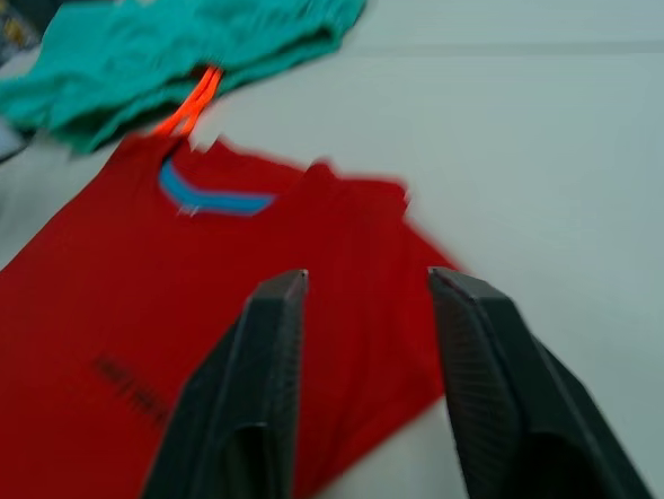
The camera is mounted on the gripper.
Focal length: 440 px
Question: How far does the spot at pixel (297, 59) lie from the point of view of this shot (mm)? Return JSON.
Answer: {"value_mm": 350}

Question: Let me check the distance from the spot at pixel (249, 198) to the spot at pixel (201, 376). (in mm) Return JSON.
Answer: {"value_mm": 175}

Question: Answer this for the image: the spot at pixel (442, 241) closer to the camera than the spot at pixel (136, 28)? Return JSON.
Answer: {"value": true}

